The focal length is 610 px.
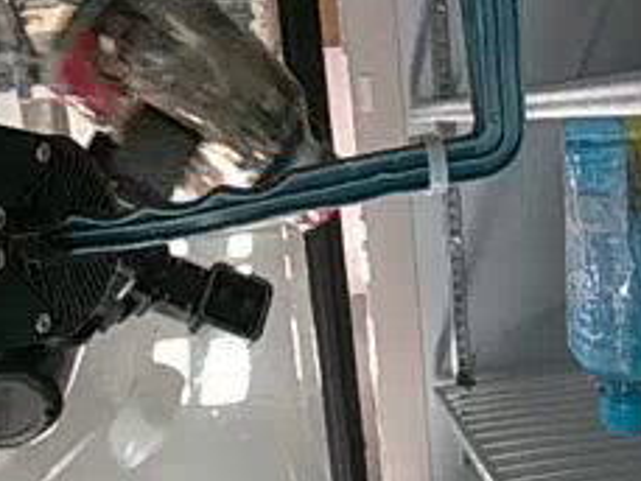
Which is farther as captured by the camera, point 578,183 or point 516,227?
point 516,227

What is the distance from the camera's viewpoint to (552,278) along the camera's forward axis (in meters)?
0.65

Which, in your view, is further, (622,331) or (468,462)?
(468,462)

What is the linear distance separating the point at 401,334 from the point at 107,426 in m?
0.34

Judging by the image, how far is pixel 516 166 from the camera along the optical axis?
0.62 m

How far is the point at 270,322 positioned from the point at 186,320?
27.3 cm

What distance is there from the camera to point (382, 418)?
25.67 inches

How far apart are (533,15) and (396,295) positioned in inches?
12.12

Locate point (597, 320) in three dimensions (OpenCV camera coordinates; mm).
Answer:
(169, 49, 374)

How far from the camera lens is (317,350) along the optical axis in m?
0.68

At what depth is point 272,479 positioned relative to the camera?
0.70 meters

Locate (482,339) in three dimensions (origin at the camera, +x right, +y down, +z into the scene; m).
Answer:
(0.173, 0.106, 0.651)

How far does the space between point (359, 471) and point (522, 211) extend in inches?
12.94

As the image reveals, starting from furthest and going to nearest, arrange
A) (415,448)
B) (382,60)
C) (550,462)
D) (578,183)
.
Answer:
(415,448), (382,60), (550,462), (578,183)

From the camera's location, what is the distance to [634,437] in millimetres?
508

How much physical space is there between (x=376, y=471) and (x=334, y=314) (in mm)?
184

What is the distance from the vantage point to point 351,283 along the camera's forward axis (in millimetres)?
644

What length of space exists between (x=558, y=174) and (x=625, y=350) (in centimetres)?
29.6

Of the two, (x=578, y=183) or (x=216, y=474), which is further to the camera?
(x=216, y=474)

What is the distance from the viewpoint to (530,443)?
0.52 metres

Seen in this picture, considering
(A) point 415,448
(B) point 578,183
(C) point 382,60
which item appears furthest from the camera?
(A) point 415,448

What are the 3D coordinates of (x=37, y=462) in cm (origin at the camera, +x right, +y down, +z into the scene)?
(-31.5, 24.8, 66.7)

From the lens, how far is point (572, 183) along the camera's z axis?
364 mm
